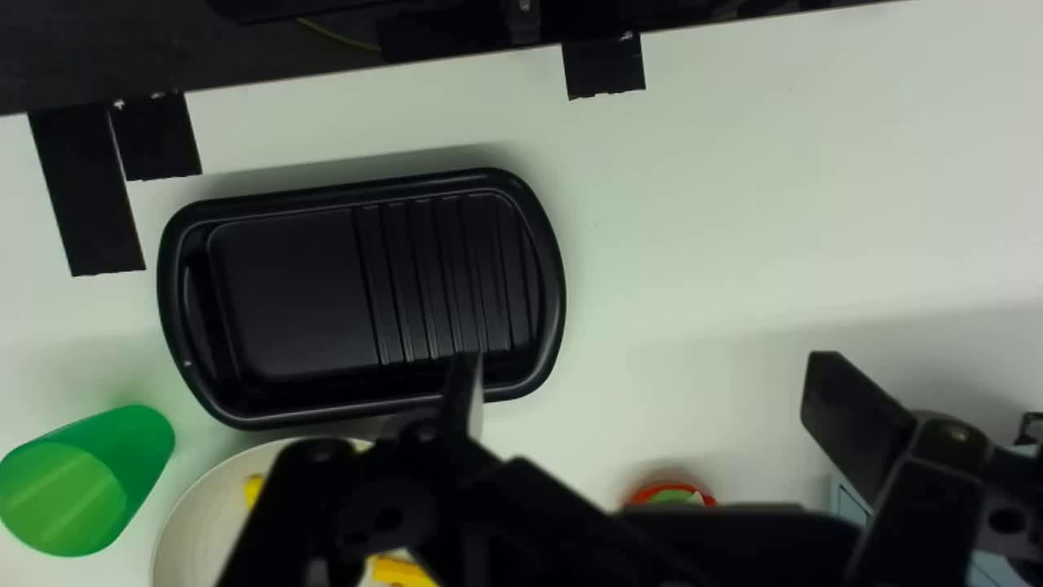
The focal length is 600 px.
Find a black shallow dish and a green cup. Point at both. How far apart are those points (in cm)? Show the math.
Black shallow dish: pixel (335, 284), depth: about 40.6 cm
Green cup: pixel (70, 508), depth: about 38.9 cm
Difference in the image plane: about 22.1 cm
Depth difference = 40.6 - 38.9 = 1.7 cm
Straight-line distance = sqrt(difference in the image plane^2 + depth difference^2) = sqrt(22.1^2 + 1.7^2) = 22.2 cm
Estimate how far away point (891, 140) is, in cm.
39.6
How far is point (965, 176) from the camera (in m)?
0.402
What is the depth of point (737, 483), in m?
0.453
